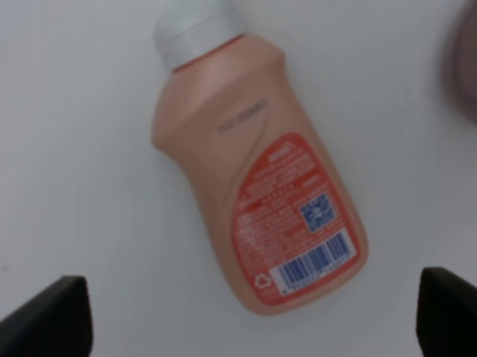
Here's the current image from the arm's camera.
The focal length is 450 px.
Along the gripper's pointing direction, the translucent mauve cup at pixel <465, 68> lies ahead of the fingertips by 82mm.
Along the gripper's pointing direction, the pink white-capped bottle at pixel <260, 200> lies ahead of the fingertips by 36mm.
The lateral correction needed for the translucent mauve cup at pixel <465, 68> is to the right.
